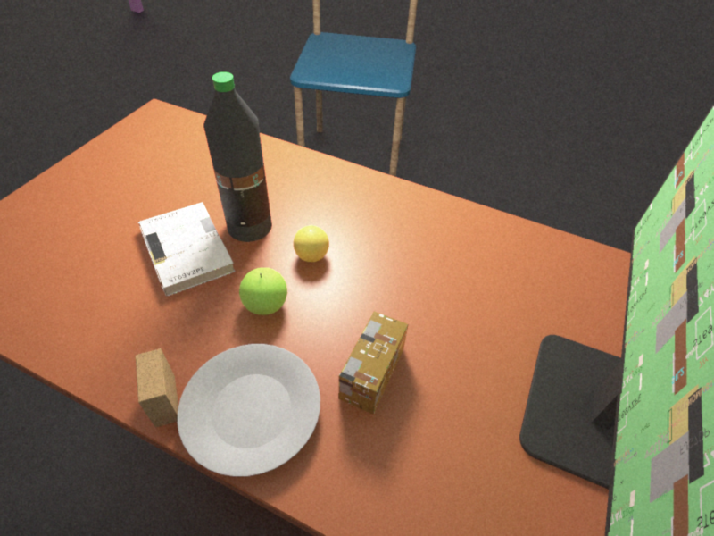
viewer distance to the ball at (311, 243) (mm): 863
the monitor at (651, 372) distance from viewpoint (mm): 533
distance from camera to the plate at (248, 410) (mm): 711
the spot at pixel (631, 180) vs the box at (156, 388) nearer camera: box at (156, 388)
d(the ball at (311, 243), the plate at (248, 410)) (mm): 304
